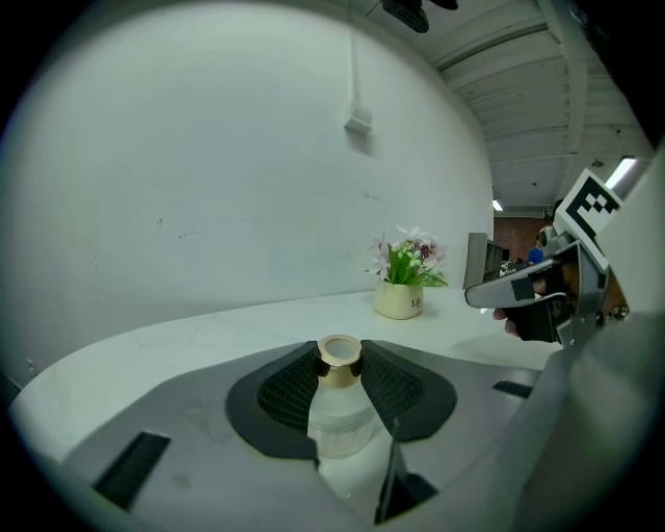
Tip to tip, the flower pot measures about 107 millimetres.
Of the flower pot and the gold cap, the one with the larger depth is the flower pot.
